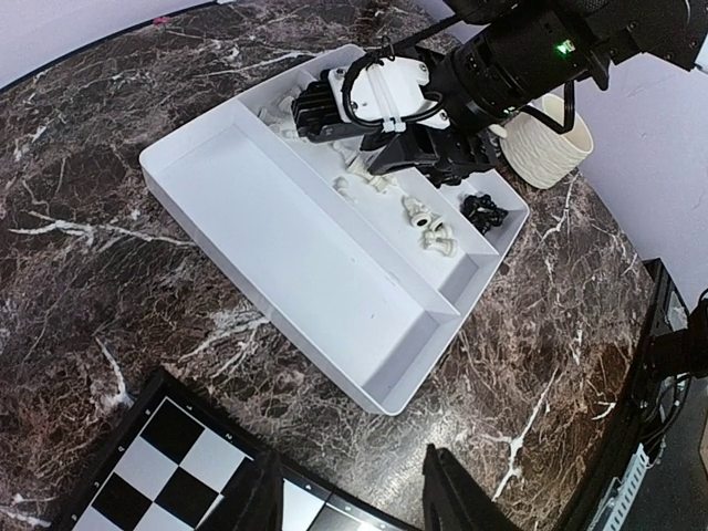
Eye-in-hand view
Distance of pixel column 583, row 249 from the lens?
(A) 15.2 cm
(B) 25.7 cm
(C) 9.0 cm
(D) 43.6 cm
D
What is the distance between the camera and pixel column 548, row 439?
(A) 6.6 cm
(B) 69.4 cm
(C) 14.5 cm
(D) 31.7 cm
D
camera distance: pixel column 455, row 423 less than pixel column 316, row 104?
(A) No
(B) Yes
A
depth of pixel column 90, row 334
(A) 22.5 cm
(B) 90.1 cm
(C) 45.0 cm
A
